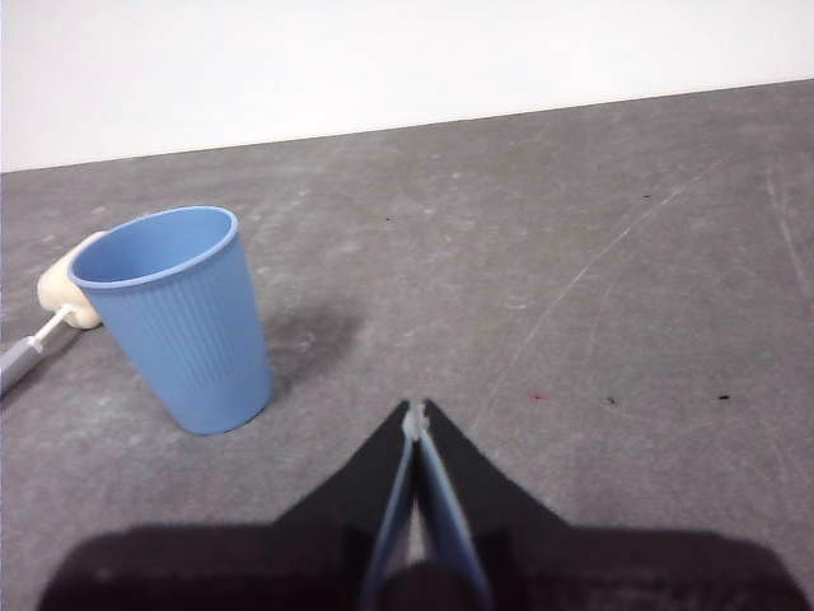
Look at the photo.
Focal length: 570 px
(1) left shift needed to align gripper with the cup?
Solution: yes
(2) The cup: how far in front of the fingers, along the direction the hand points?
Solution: 13.4 cm.
